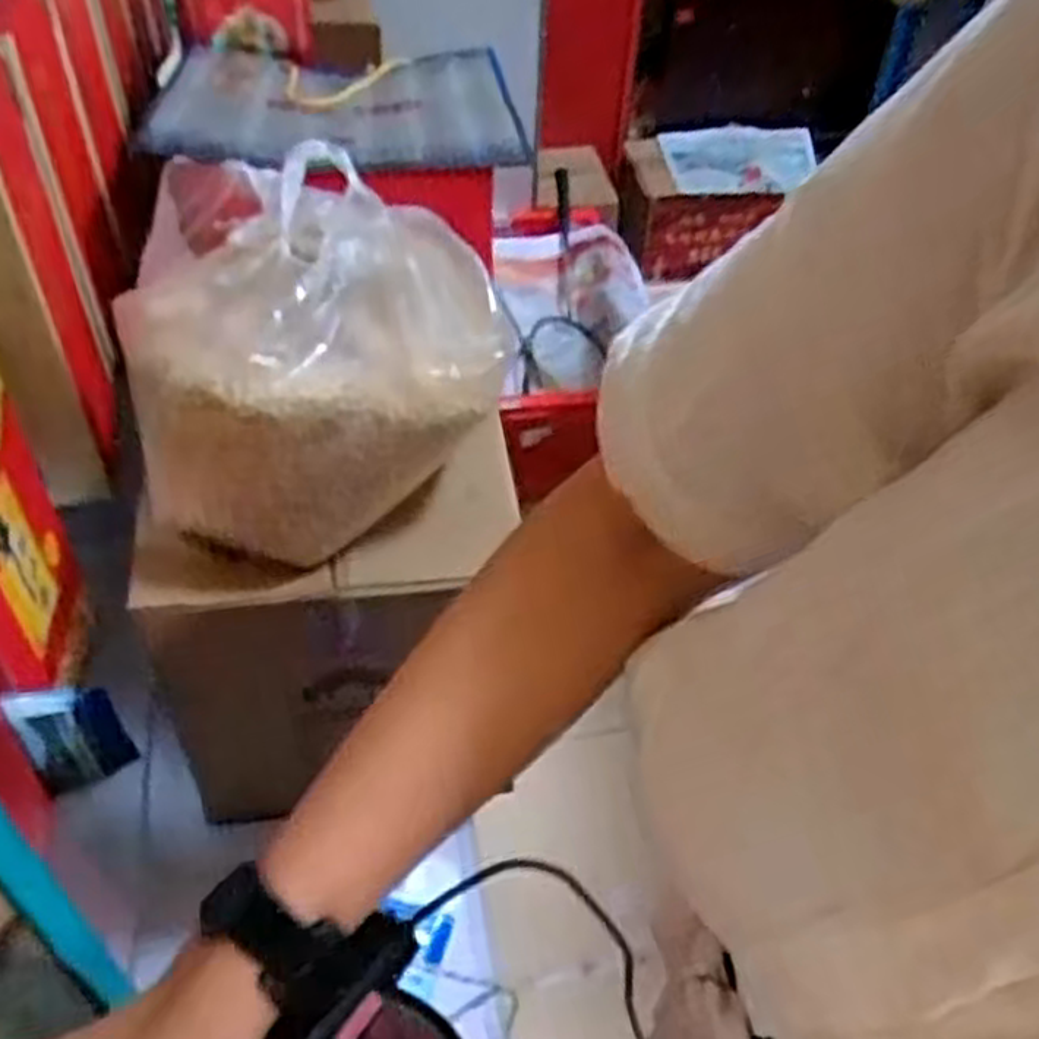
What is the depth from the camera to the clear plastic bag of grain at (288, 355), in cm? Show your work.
Edge pixels: (312, 140), (312, 568)
Actual size parallel to the image plane ≈ 28.1 cm
Size in the image = 568 - 140 = 428 px
Focal length ≈ 1050 px
Distance = focal length × actual size / size in the image = 1050 × 28.1 / 428 = 68.9 cm
